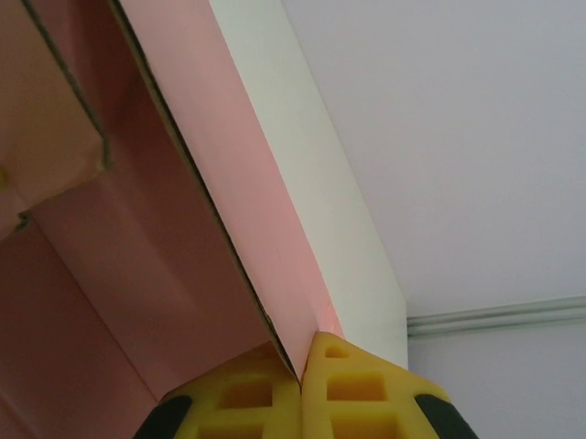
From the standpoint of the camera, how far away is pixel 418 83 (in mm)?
466

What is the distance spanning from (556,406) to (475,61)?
496 millimetres

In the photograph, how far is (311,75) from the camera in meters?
0.488

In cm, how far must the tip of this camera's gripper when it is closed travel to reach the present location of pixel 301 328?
1.9

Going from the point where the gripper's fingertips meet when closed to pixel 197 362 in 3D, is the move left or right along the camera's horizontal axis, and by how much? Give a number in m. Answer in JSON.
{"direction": "left", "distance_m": 0.033}

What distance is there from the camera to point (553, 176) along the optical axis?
485 millimetres

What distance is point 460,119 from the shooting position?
47.6 centimetres

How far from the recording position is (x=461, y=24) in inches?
16.37

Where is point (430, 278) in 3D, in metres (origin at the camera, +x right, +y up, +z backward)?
(0.246, -0.108, -0.647)

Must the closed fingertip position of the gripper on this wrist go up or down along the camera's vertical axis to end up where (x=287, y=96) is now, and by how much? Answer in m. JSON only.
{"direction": "up", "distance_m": 0.168}

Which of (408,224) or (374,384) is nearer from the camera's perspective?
(374,384)

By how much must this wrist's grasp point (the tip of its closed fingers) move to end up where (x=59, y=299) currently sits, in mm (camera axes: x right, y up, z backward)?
(-75, 10, -18)

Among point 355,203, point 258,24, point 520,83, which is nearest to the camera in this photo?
point 258,24

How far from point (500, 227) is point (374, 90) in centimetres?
29.0

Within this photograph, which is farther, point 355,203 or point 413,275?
point 413,275

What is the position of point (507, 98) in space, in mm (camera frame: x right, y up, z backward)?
(268, 152, -446)

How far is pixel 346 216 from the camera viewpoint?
483 millimetres

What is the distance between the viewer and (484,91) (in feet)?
1.474

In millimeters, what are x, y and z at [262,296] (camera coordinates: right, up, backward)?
(-6, -14, -63)

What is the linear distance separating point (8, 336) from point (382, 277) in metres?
0.534

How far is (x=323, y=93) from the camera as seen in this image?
0.508 m

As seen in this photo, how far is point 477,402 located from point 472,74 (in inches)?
19.35

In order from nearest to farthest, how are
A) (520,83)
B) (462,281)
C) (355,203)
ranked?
1. (520,83)
2. (355,203)
3. (462,281)

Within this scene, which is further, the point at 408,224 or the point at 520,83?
the point at 408,224

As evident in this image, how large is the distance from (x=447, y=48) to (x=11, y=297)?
0.486 m

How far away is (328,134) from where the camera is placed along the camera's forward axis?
1.618 ft

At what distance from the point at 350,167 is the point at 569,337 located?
44.7 centimetres
